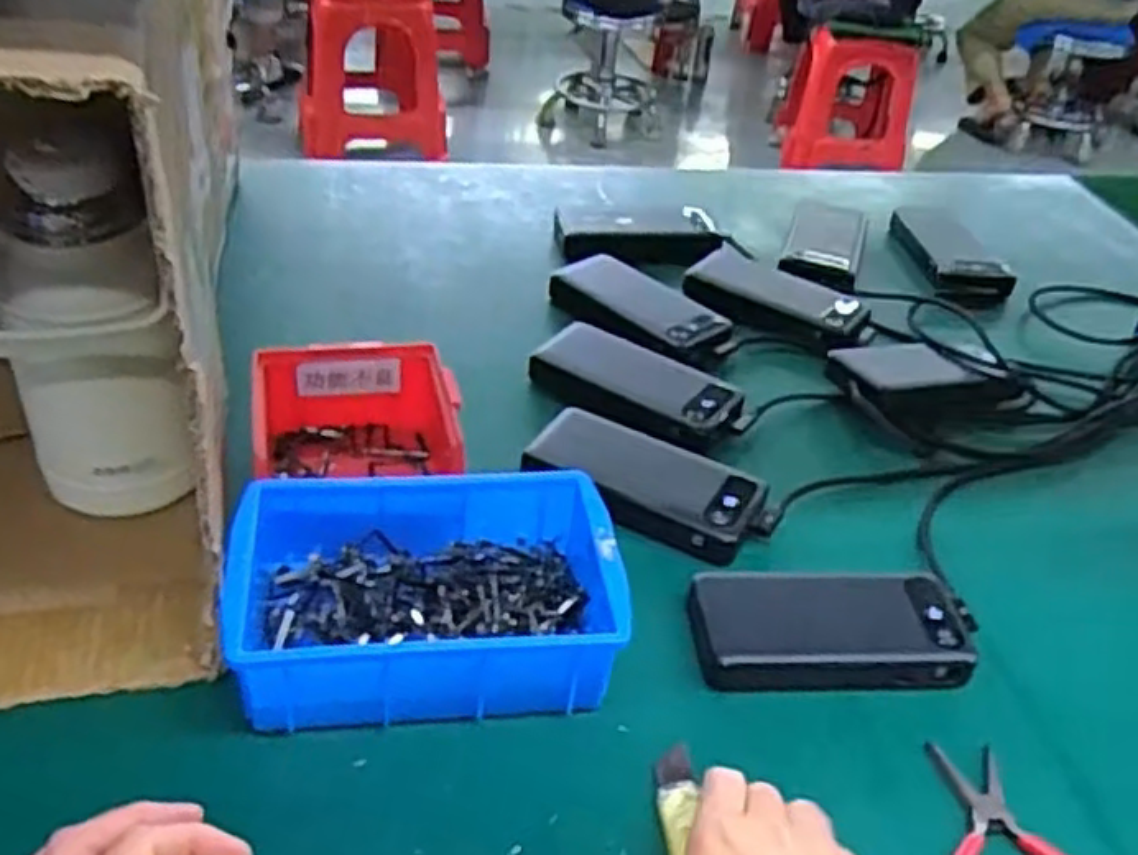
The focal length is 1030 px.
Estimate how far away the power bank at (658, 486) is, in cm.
67.6
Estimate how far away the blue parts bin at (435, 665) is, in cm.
55.7
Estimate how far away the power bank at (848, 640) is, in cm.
59.4
